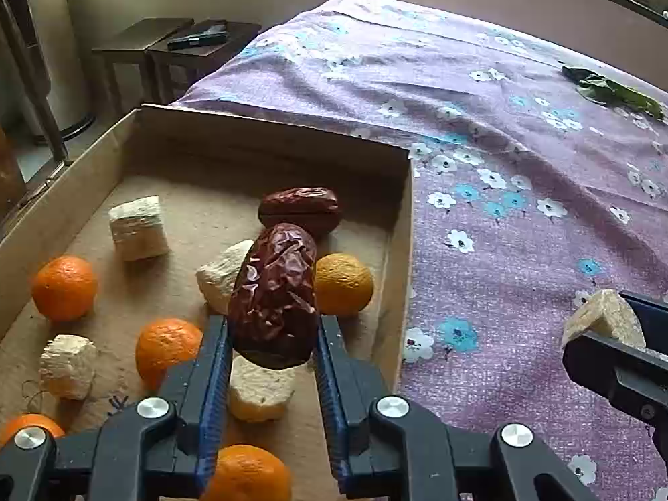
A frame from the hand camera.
With the camera unmoved, the horizontal direction the shallow cardboard tray @ (223,175) must move in to be centred is right.
toward the orange @ (245,495), the camera-relative depth direction for the shallow cardboard tray @ (223,175): closer
the wrinkled dark red date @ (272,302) is the destination; in depth from the camera, the shallow cardboard tray @ (223,175) goes closer
The orange @ (245,495) is the target; the vertical direction the shallow cardboard tray @ (223,175) needs to travel in the image is down.
